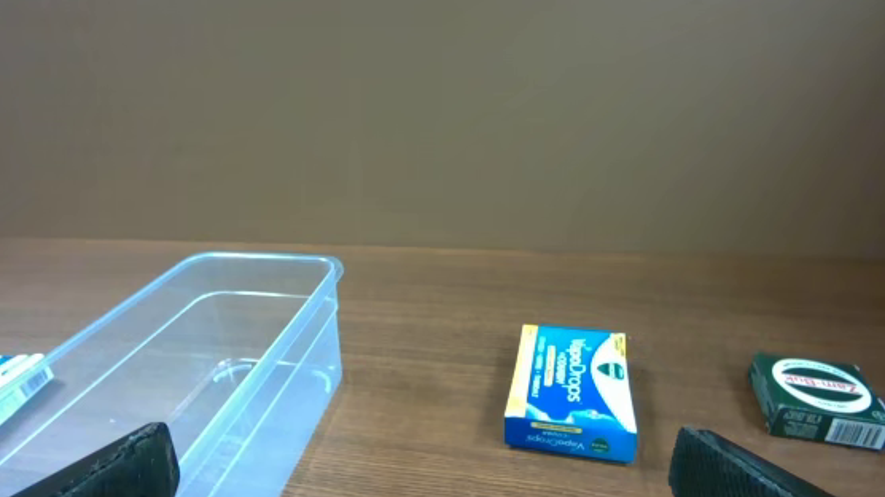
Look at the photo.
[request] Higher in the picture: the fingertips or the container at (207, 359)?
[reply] The container at (207, 359)
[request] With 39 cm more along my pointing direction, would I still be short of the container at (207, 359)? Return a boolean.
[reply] False
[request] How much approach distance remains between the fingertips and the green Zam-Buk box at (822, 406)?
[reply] 19.4 cm
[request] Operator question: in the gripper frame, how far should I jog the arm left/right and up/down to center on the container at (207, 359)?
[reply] 18.8 cm left, 17.4 cm down
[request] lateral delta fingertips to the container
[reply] 18.8 cm left
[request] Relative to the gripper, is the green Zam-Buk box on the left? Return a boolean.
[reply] False
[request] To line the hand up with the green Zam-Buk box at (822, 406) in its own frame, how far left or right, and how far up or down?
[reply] 25.0 cm right, 15.4 cm down
